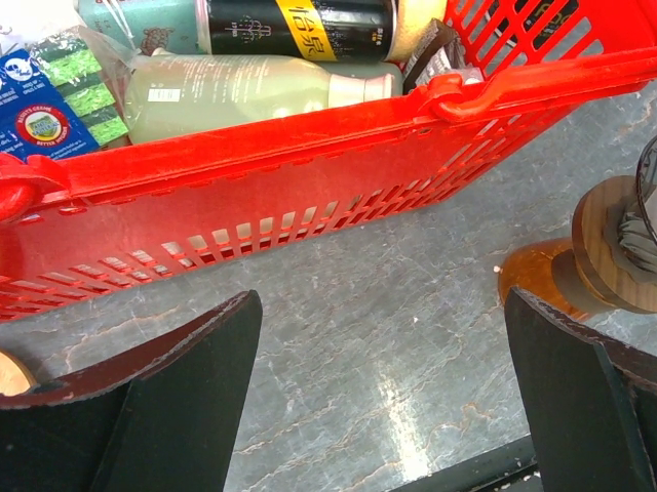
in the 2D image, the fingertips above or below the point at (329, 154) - below
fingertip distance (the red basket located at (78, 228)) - 14.4 cm
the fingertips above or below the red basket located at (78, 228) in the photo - below
